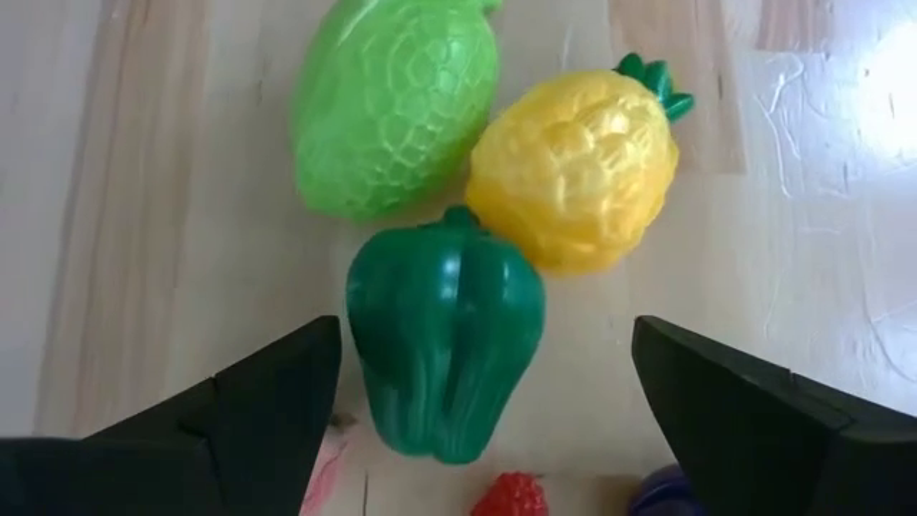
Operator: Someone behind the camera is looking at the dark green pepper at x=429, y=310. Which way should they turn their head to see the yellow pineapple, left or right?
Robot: Right
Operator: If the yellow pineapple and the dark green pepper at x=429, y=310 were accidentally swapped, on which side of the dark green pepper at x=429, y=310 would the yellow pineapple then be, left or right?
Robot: Left
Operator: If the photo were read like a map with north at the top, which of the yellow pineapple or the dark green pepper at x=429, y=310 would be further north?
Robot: The yellow pineapple
